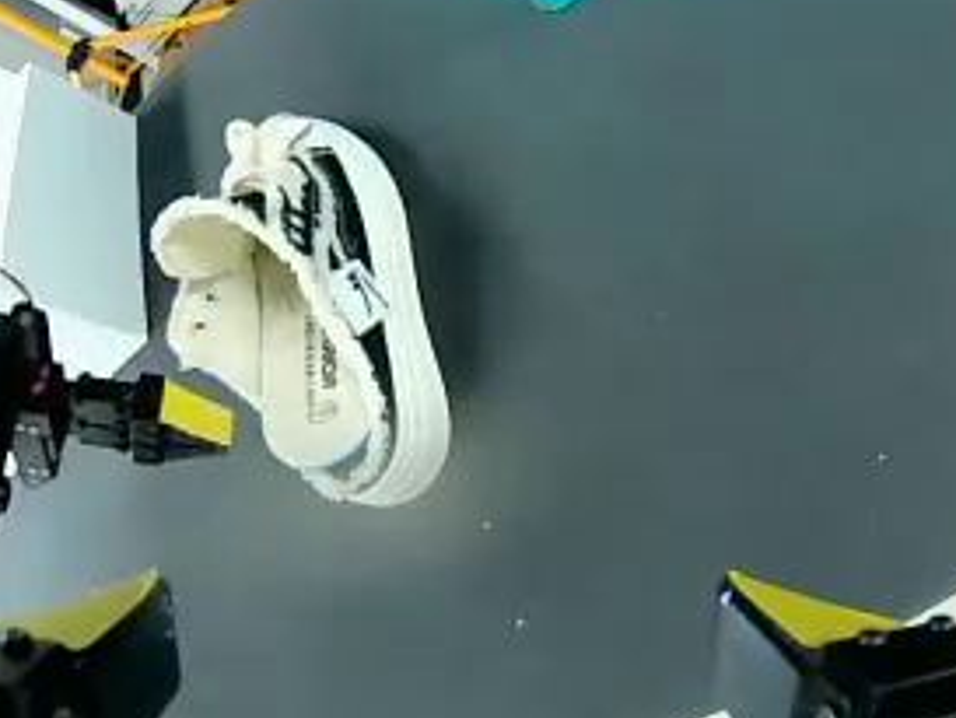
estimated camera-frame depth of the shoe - 0.374 metres.
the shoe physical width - 0.135 metres.
